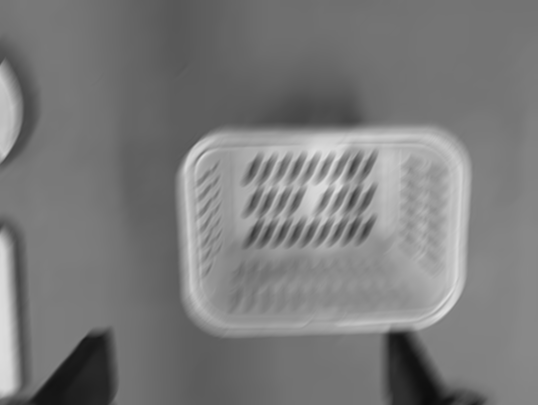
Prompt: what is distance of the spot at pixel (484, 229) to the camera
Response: 24.2 inches

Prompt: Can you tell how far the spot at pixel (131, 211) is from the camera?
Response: 23.9 inches

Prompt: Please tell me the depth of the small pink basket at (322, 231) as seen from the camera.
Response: 24.1 inches

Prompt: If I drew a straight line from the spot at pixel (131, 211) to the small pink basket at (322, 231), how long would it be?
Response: 9.7 inches

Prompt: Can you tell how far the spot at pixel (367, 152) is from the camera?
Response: 23.3 inches

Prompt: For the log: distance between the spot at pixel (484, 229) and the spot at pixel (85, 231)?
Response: 20.5 inches

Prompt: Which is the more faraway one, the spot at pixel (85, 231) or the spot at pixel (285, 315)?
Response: the spot at pixel (85, 231)

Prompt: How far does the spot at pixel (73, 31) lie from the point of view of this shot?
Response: 22.0 inches

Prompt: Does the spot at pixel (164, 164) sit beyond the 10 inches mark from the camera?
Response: yep

